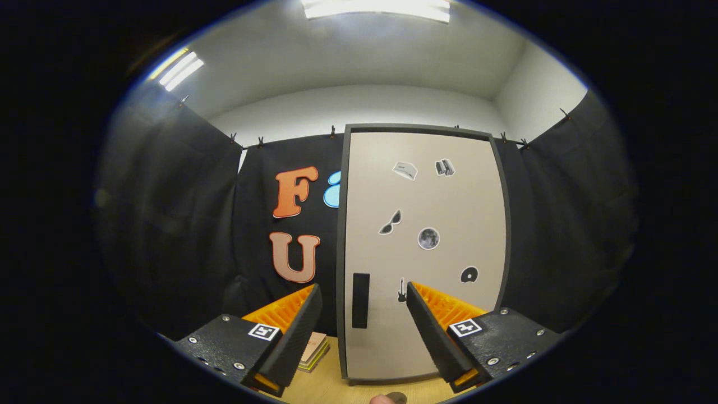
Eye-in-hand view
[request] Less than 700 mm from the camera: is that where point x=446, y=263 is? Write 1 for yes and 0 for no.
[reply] 1
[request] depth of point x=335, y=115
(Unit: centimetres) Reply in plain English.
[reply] Point x=335, y=115 has a depth from the camera of 144.5 cm.
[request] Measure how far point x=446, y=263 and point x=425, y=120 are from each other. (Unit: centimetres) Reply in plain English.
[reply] The actual distance between point x=446, y=263 and point x=425, y=120 is close to 152.1 cm.
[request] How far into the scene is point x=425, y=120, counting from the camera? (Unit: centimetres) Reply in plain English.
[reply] The camera is separated from point x=425, y=120 by 137.7 cm.
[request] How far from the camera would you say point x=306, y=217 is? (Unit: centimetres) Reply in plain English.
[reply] From the lens, point x=306, y=217 is about 90.1 cm away.
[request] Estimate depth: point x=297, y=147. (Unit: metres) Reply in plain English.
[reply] Measured from the camera, point x=297, y=147 is 1.063 m away.
